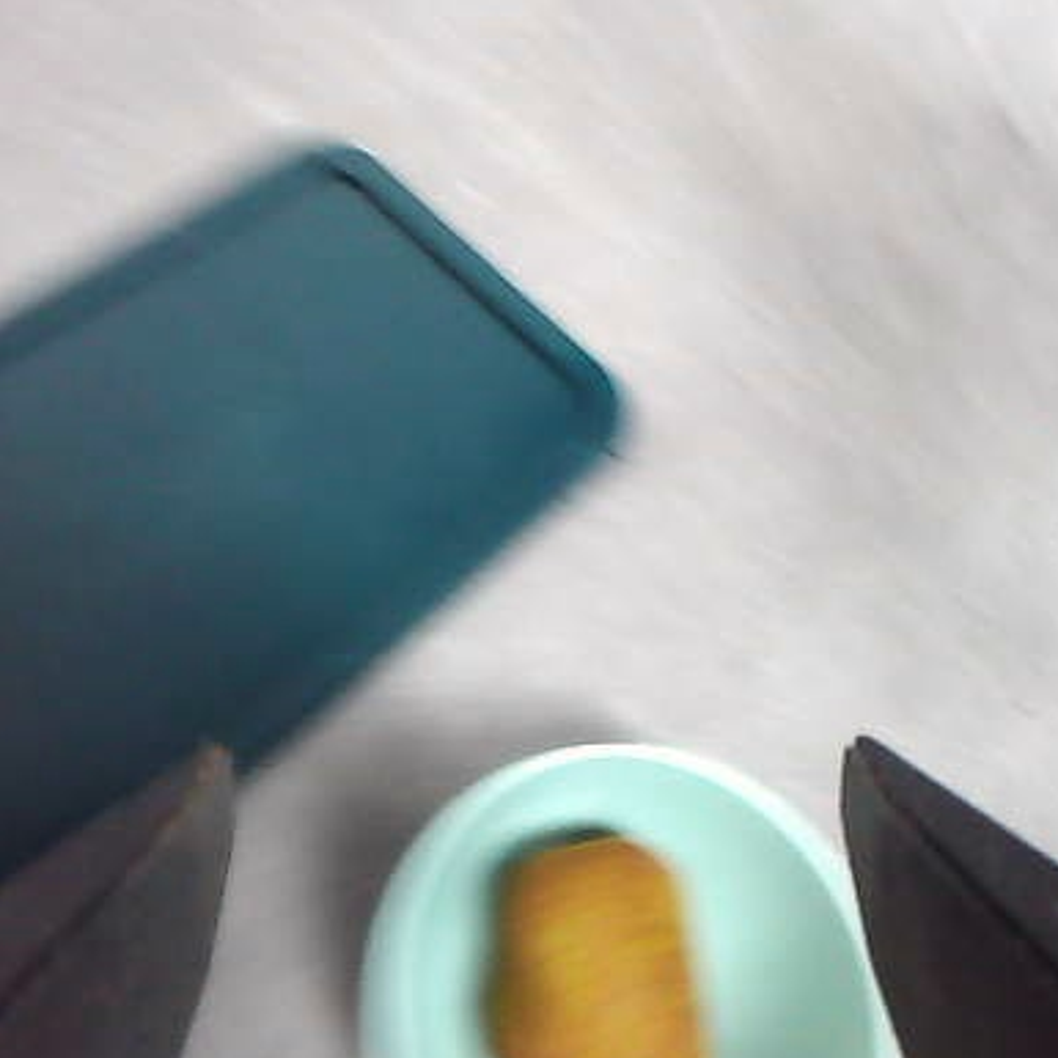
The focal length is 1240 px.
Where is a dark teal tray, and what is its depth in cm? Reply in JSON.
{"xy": [141, 520], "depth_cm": 36.9}
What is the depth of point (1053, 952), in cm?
8.3
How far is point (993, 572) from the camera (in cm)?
42.6
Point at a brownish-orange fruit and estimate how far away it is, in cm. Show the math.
Pixel: (592, 998)
Edges: (488, 1007), (694, 973)
Span in the image = √((694 - 488)² + (1007 - 973)²) = 209 px
True span ≈ 5.1 cm
Depth = focal length · true span / span in the image = 1240 · 5.1 / 209 = 30.3 cm
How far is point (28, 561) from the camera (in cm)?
35.6
